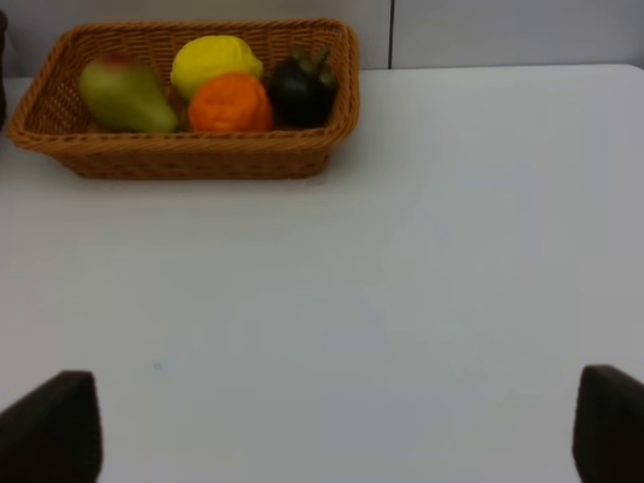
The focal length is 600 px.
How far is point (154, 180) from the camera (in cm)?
55.4
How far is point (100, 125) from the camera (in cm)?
57.2
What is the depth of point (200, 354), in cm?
42.5
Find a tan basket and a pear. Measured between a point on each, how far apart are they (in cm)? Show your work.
Tan basket: at (52, 125), depth ≈ 55.2 cm
Pear: at (119, 88), depth ≈ 54.1 cm
Difference across the image ≈ 7.0 cm
Depth difference = 55.2 - 54.1 = 1.1 cm
Total distance = √(difference across the image² + depth difference²) = √(7.0² + 1.1²) = 7.1 cm
